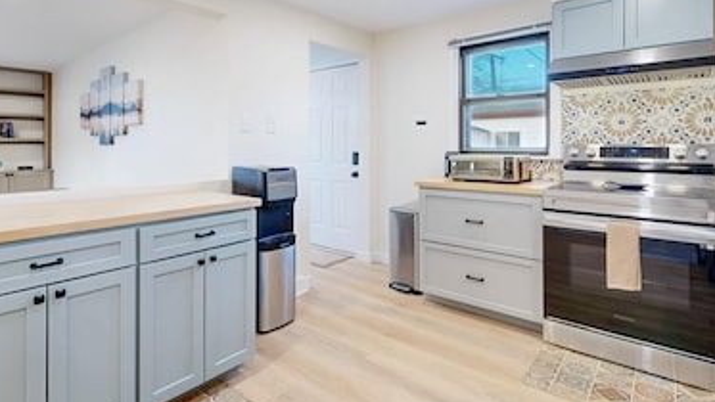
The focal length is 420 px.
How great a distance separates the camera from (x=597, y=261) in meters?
2.55

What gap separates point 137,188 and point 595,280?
2689 mm

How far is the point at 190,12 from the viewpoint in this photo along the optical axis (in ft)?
8.61

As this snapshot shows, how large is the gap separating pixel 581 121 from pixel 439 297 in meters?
1.62

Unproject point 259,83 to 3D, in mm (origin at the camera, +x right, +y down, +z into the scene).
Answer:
(-755, -905, 3040)

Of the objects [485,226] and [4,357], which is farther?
[485,226]

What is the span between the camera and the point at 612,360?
102 inches

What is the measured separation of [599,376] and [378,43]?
320 centimetres

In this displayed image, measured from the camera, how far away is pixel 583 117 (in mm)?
3081

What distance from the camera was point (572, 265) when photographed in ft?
8.67

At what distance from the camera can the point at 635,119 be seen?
2.91m

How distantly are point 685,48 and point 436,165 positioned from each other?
195 cm

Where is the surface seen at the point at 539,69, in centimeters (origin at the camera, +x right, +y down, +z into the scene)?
(144, -108, 341)

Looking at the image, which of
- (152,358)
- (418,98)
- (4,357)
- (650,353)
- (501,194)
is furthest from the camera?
(418,98)

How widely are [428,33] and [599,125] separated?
165 centimetres

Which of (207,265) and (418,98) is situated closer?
(207,265)

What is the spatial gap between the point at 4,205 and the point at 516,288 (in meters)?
2.93

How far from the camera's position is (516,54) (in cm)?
352

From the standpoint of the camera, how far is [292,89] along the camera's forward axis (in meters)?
3.30

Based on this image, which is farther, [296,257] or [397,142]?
[397,142]

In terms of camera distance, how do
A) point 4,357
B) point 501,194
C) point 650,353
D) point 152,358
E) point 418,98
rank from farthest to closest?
point 418,98 > point 501,194 > point 650,353 > point 152,358 > point 4,357

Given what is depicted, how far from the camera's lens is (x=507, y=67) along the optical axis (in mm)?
3584

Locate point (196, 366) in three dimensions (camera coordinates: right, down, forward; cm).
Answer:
(-76, 75, 202)
